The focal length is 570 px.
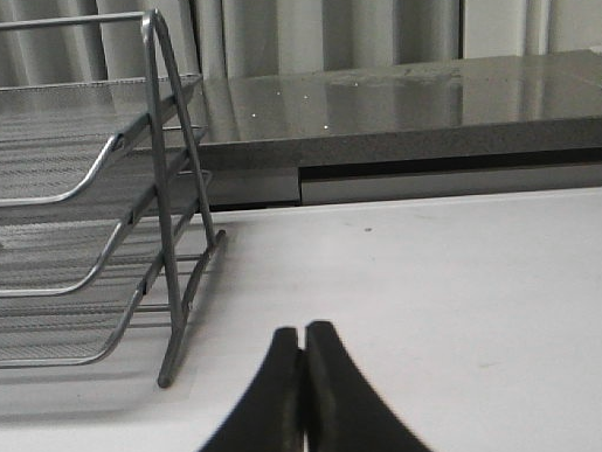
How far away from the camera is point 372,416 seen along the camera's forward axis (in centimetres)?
7.9

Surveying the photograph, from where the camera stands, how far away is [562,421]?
385 millimetres

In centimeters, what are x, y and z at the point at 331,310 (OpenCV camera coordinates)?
(2.8, 7.8, 53.5)

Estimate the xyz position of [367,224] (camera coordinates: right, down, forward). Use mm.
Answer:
(82, -1, 707)

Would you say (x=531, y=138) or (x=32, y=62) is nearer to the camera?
(x=531, y=138)

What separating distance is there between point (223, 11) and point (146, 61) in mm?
921

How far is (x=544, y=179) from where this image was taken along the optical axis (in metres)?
0.762

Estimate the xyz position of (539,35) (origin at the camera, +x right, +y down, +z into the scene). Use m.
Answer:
(0.524, -0.419, 1.269)

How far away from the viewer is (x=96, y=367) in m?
0.482

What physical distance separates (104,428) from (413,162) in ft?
1.695

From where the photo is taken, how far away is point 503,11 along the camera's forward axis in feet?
4.111

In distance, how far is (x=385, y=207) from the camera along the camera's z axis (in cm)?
75.5

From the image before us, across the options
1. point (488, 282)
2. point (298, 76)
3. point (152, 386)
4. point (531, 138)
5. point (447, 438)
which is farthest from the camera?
point (298, 76)

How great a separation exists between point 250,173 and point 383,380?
0.402 meters

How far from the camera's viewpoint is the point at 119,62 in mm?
1352

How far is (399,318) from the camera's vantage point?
513 mm

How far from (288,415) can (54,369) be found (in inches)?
18.06

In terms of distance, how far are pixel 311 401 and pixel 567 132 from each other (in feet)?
2.418

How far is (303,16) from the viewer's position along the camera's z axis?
1.303 m

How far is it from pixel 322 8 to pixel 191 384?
1037mm

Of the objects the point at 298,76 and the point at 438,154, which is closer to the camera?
the point at 438,154

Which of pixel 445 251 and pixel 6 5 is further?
pixel 6 5

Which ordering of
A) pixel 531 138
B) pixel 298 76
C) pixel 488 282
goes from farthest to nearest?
pixel 298 76, pixel 531 138, pixel 488 282
